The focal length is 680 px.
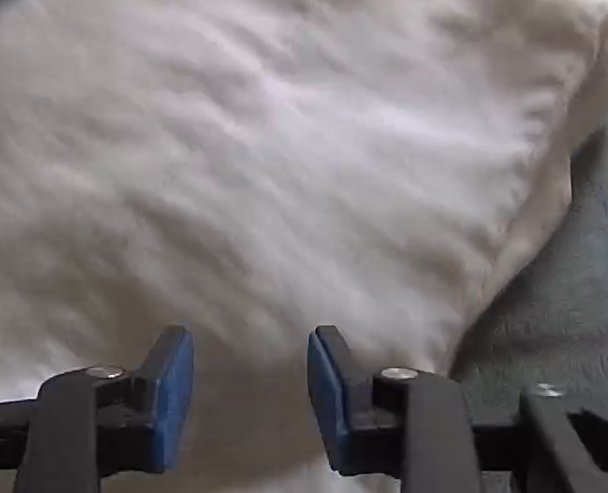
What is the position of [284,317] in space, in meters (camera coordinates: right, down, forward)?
(-0.005, 0.020, 0.185)

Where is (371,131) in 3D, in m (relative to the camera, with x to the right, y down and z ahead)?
(0.022, -0.037, 0.215)

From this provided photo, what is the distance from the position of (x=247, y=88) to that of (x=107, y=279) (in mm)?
76

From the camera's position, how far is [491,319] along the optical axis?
22.8cm

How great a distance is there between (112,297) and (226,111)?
0.07 meters

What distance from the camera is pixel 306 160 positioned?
20.5cm

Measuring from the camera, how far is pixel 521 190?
0.694ft

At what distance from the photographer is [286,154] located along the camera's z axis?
0.20 metres

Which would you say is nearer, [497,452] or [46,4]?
[497,452]

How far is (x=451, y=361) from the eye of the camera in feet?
0.66

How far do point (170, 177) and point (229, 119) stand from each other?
0.091 feet

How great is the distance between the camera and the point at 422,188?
0.21 meters

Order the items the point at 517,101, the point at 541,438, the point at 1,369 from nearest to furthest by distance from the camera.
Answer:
1. the point at 541,438
2. the point at 1,369
3. the point at 517,101

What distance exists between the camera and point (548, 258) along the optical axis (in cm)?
24.0

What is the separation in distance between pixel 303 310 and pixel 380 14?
11.8 centimetres

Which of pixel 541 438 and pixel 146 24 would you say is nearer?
pixel 541 438

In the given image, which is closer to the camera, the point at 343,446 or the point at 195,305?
the point at 343,446

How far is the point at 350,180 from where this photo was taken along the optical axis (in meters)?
0.20

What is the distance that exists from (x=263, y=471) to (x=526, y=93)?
0.15 metres

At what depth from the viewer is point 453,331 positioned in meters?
0.20

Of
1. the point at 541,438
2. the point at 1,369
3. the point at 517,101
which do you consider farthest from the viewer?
the point at 517,101

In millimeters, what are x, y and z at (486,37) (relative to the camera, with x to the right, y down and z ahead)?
(68, -76, 232)

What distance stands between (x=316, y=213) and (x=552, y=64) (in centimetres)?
10.4
